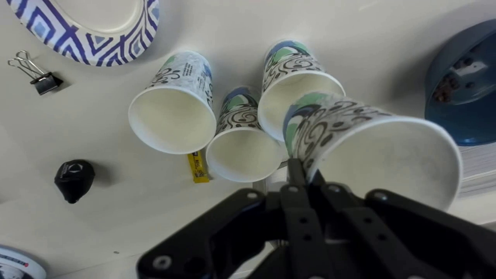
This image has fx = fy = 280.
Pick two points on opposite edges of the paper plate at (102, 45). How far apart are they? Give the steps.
Real size ≈ 13.0 cm
Edges: (32, 33), (155, 33)
Apparent size = 155 - 32 = 123 px
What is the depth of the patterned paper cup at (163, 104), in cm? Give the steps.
Real size ≈ 8.3 cm
Edges: (129, 107), (212, 100)
Apparent size = √((212 - 129)² + (107 - 100)²) = 83 px
Distance from the camera = focal length · real size / apparent size = 280 · 8.3 / 83 = 28.0 cm
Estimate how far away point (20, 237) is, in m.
0.646
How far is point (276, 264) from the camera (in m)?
0.086
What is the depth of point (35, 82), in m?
0.374
